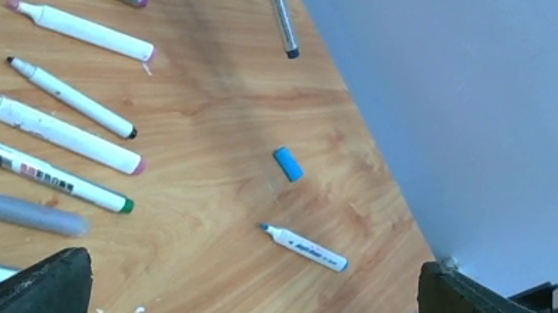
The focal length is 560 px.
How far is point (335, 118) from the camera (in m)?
0.644
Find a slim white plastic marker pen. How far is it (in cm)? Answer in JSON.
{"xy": [46, 16], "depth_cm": 33.0}
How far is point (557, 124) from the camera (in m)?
0.671
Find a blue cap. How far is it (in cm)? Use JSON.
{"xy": [285, 158], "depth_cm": 49.3}
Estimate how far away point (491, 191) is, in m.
0.724
